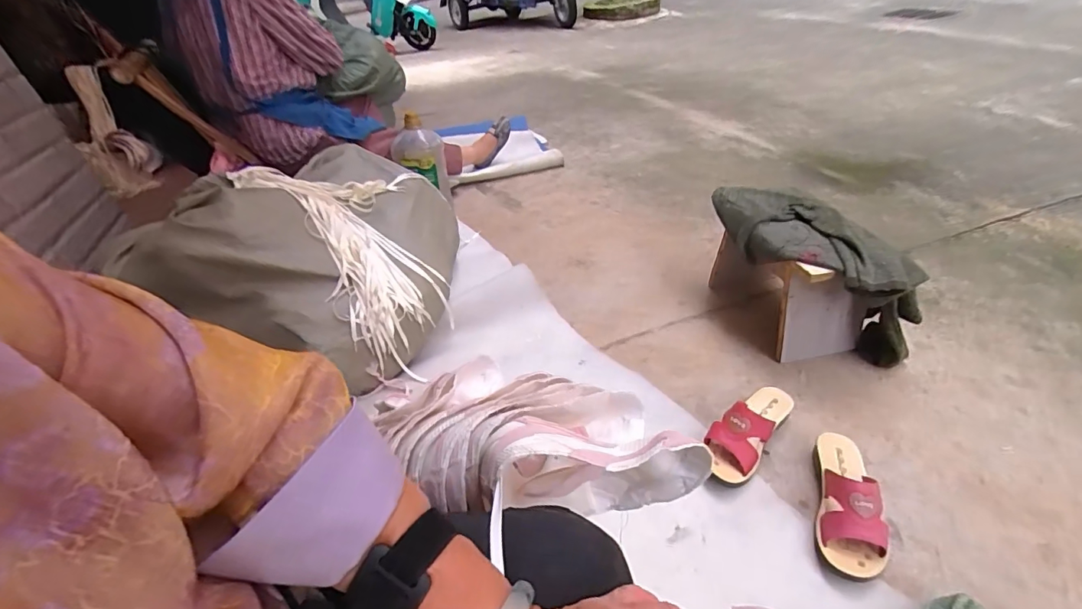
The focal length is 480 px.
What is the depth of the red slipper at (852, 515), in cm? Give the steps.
Edge pixels: (851, 439), (852, 578)
Physical size across the view ≈ 20.3 cm
Apparent size = √((852 − 851)² + (578 − 439)²) = 139 px
Distance = focal length × physical size / apparent size = 480 × 20.3 / 139 = 70.1 cm
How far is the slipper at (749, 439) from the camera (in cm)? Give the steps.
Edge pixels: (774, 386), (718, 480)
Physical size across the view ≈ 18.3 cm
Apparent size = √((774 − 718)² + (480 − 386)²) = 109 px
Distance = focal length × physical size / apparent size = 480 × 18.3 / 109 = 80.6 cm
